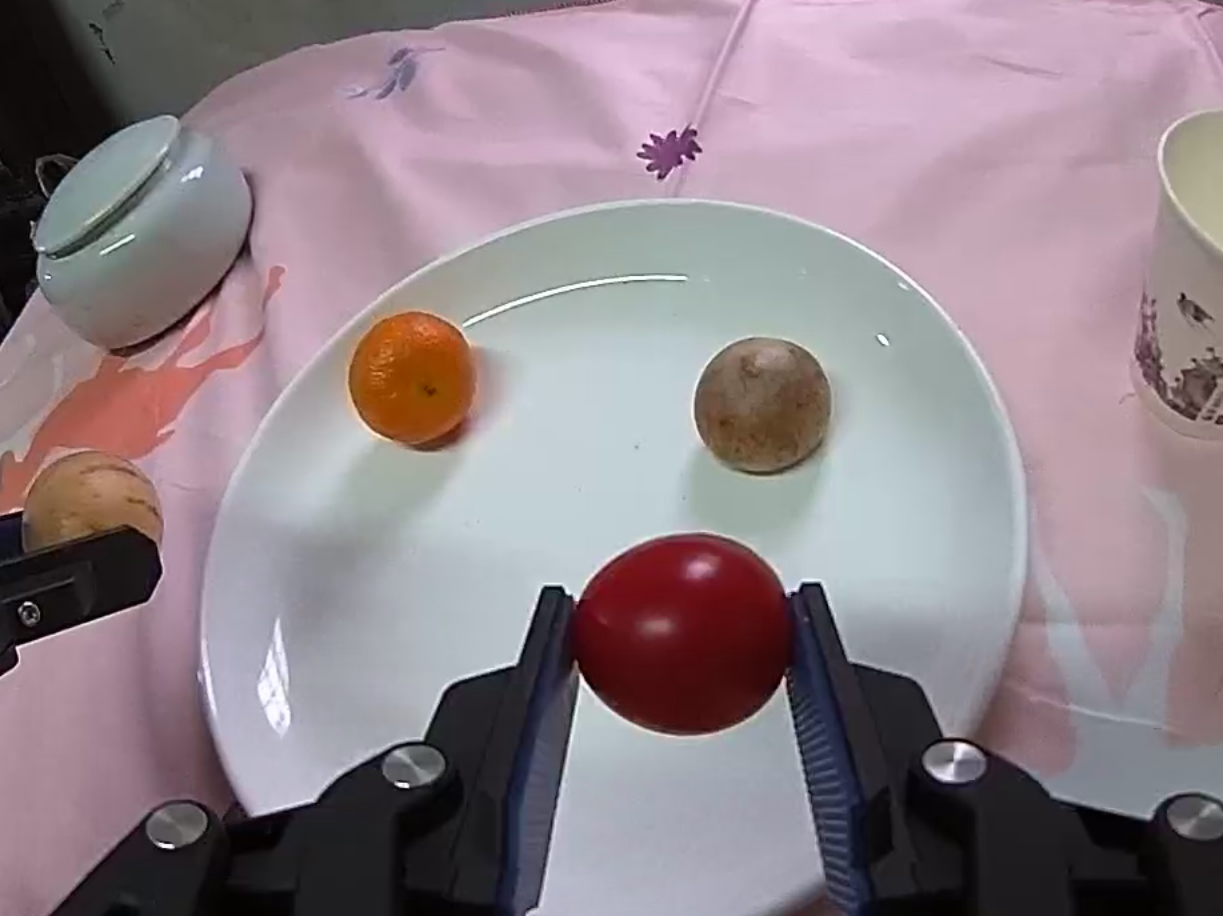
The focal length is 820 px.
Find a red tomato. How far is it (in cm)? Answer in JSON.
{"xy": [679, 630], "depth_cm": 11.1}
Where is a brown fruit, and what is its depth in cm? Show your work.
Position in the image: (760, 407)
Endpoints: (694, 405), (830, 405)
Span in pixels = 830 - 694 = 136 px
Actual span ~ 4.1 cm
Depth = focal length * actual span / span in pixels = 820 * 4.1 / 136 = 24.7 cm
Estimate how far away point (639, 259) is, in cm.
30.2
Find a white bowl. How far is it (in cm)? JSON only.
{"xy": [138, 232], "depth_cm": 34.5}
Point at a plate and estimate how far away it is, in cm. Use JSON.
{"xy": [375, 576], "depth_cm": 26.0}
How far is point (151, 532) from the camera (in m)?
0.168
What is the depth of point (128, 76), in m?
1.113
